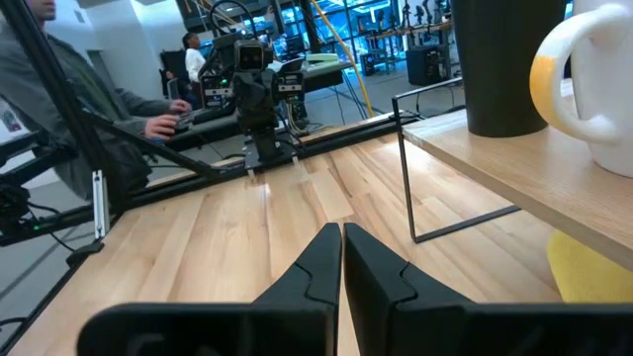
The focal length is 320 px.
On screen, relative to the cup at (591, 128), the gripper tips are lower.
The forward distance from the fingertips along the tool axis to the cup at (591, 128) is 5.8 cm.
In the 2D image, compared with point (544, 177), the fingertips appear lower.
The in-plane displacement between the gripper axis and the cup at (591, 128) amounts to 12.4 cm to the right and 2.5 cm up.
